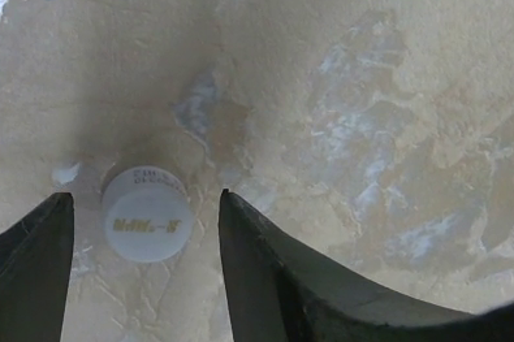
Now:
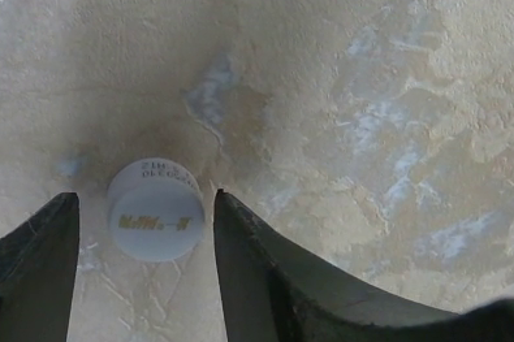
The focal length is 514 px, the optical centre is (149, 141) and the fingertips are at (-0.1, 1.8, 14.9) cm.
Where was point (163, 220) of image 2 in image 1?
[154, 223]
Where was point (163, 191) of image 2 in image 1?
[154, 196]
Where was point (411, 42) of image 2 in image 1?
[377, 59]
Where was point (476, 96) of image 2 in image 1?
[436, 108]
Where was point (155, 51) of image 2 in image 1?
[146, 68]
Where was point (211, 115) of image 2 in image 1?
[197, 126]
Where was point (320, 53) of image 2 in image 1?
[295, 70]
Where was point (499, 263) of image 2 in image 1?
[462, 262]
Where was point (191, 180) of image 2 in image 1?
[180, 185]
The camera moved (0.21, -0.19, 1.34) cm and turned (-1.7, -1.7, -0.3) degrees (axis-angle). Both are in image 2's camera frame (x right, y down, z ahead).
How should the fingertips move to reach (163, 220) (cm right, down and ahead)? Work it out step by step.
Same point in image 1: (154, 223)
Lens distortion: small
Corrected for the turn = (154, 223) rotated by (1.7, 1.7, 0.3) degrees = (169, 208)
Shift in y = 208 − 220 = -12 px
Pixels from centre = 208 − 141 = 67 px
Depth = (focal length × move down − pixels from centre × move ahead) ÷ shift = (514 × (-0.19) − 67 × 1.34) ÷ (-12) = (-97.66 − 89.78) ÷ (-12) = -187.44 ÷ (-12) = 15.6 cm
Right of the camera = (x − centre x) × depth ÷ focal length = (163 − 149) × 15.6 ÷ 514 = 0.4 cm
Down from the camera = (y − centre y) × depth ÷ focal length = (220 − 141) × 15.6 ÷ 514 = 2.4 cm
Offset = (right, down, depth) − fingertips = (0.4, 2.4, 15.6) − (-0.1, 1.8, 14.9) = (0.5, 0.6, 0.7) cm
Between the fingers? yes
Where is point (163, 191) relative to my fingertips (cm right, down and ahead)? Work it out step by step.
Same point in image 1: (154, 196)
Lens distortion: small
Corrected for the turn = (154, 196) rotated by (1.7, 1.7, 0.3) degrees = (169, 181)
Shift in y = 181 − 191 = -10 px
Pixels from centre = 181 − 141 = 40 px
Depth = (focal length × move down − pixels from centre × move ahead) ÷ shift = (514 × (-0.19) − 40 × 1.34) ÷ (-10) = (-97.66 − 53.6) ÷ (-10) = -151.26 ÷ (-10) = 15.1 cm
Right of the camera = (x − centre x) × depth ÷ focal length = (163 − 149) × 15.1 ÷ 514 = 0.4 cm
Down from the camera = (y − centre y) × depth ÷ focal length = (191 − 141) × 15.1 ÷ 514 = 1.5 cm
Offset = (right, down, depth) − fingertips = (0.4, 1.5, 15.1) − (-0.1, 1.8, 14.9) = (0.5, -0.3, 0.2) cm
Between the fingers? yes
